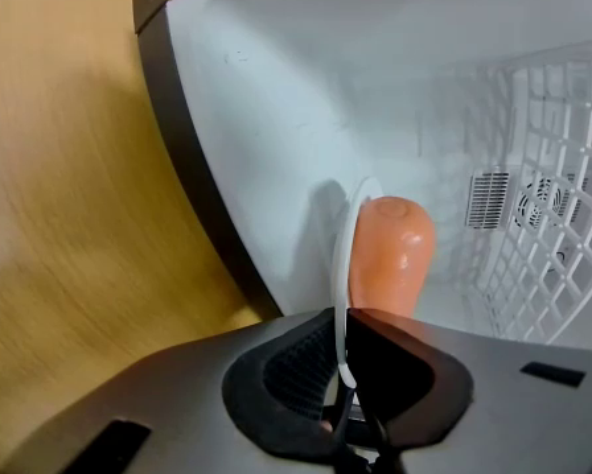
> Now determine: the point at <342, 104> or the point at <194, 67>, which is farther from the camera?
Options: the point at <194, 67> | the point at <342, 104>
the point at <342, 104>
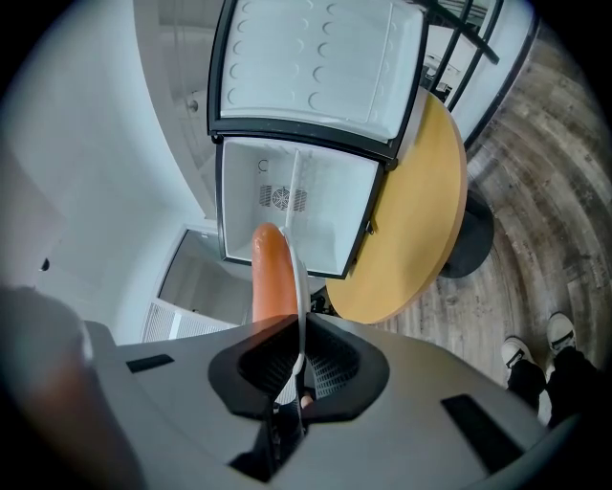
> Now determine: the point at <201, 339> or the point at <306, 312>, which is farther from the camera?
Options: the point at <201, 339> | the point at <306, 312>
the point at <306, 312>
